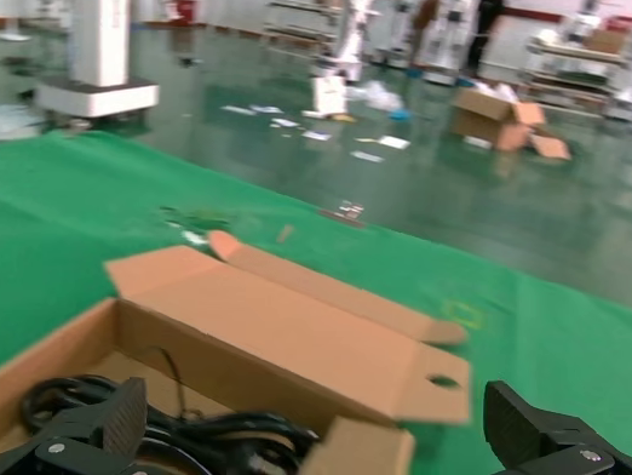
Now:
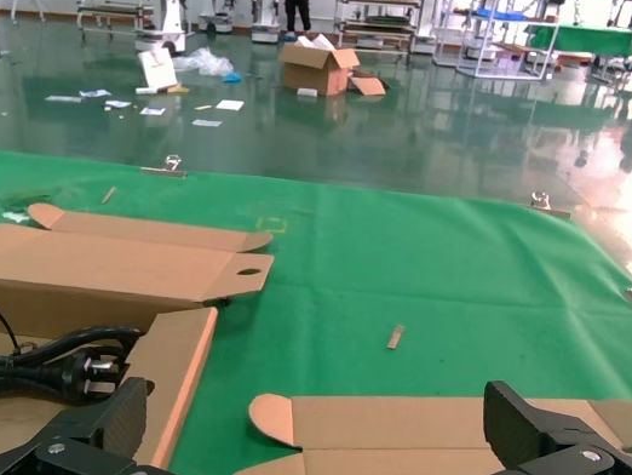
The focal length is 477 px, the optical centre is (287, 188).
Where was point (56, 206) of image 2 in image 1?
[234, 236]
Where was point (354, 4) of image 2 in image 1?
[545, 55]
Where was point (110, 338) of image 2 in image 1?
[282, 435]
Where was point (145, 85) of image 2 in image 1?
[314, 109]
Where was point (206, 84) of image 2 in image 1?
[371, 116]
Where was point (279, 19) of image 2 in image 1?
[458, 62]
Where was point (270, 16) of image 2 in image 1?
[449, 57]
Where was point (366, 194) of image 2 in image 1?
[578, 299]
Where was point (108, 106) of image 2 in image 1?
[275, 123]
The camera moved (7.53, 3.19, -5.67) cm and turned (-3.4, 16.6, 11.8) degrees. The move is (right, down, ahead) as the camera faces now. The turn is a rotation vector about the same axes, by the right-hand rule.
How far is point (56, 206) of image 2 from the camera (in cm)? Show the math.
Match in image 1: (234, 236)
Lens distortion: small
Corrected for the turn = (234, 236) rotated by (3.4, -16.6, -11.8) degrees = (96, 236)
Shift in x = 96 - 56 = 40 px
Pixels from centre = 96 - 287 = -191 px
Depth = (focal length * move right - pixels from centre * move ahead) / shift = (477 * 7.53 - (-191) * (-5.67)) / 40 = (3591.81 - 1082.97) / 40 = 2508.84 / 40 = 62.7 cm
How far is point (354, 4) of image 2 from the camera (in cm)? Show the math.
Match in image 1: (545, 55)
Lens distortion: small
Corrected for the turn = (545, 55) rotated by (3.4, -16.6, -11.8) degrees = (359, 5)
Shift in x = 359 - 354 = 5 px, too small to triangulate
Estimated depth ≈ 537.1 cm
